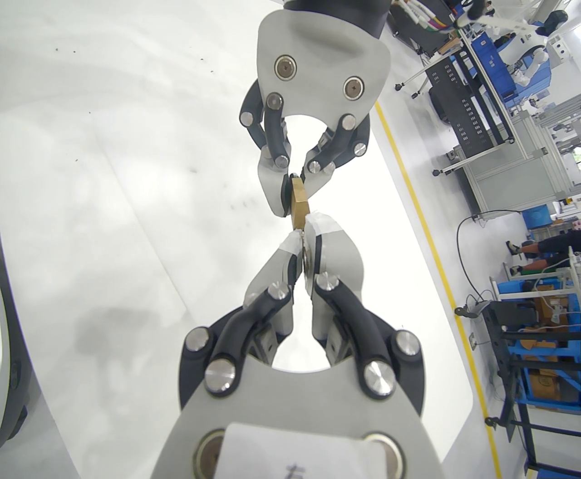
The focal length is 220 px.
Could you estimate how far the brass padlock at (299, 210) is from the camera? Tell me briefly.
Along the camera's viewing axis, the brass padlock at (299, 210) is 14.6 centimeters out.

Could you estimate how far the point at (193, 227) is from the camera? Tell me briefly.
Along the camera's viewing axis, the point at (193, 227) is 24.9 centimeters out.

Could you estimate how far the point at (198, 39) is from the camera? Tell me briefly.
Along the camera's viewing axis, the point at (198, 39) is 31.4 centimeters out.

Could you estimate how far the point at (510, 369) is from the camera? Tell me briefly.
Along the camera's viewing axis, the point at (510, 369) is 164.0 centimeters out.

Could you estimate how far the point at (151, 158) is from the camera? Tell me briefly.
Along the camera's viewing axis, the point at (151, 158) is 24.3 centimeters out.

